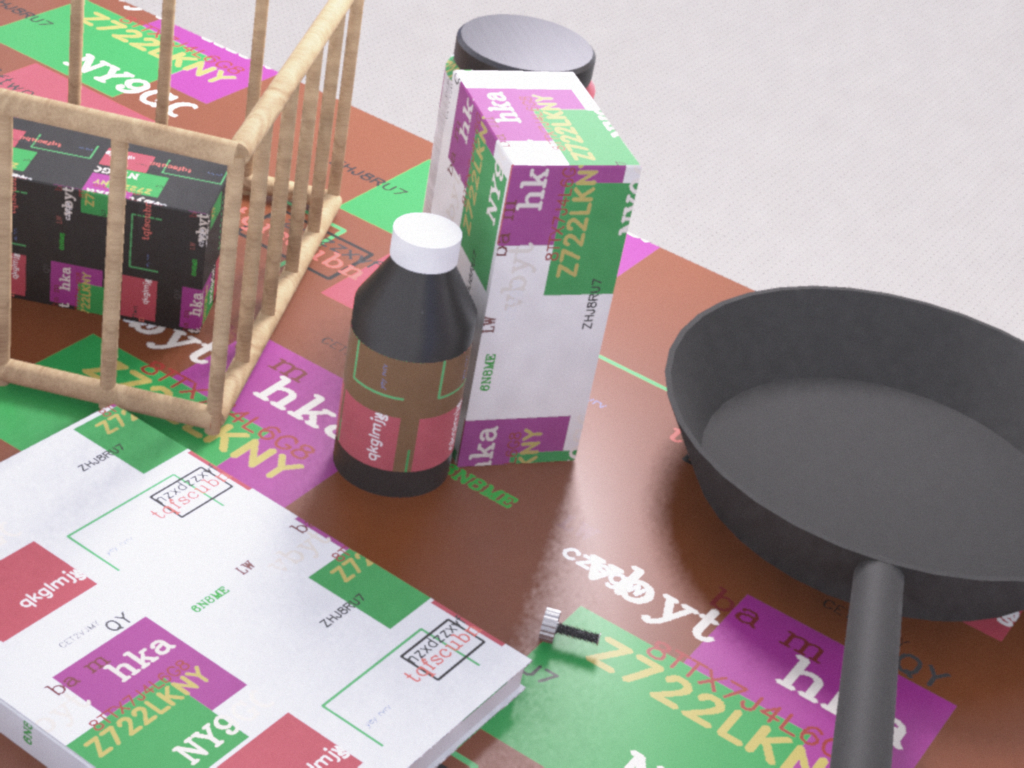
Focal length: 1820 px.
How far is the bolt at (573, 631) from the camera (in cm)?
78.4
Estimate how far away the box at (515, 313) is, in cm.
85.7
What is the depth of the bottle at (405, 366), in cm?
84.3
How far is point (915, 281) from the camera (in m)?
2.537
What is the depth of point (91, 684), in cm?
68.4
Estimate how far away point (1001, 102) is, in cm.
312.6
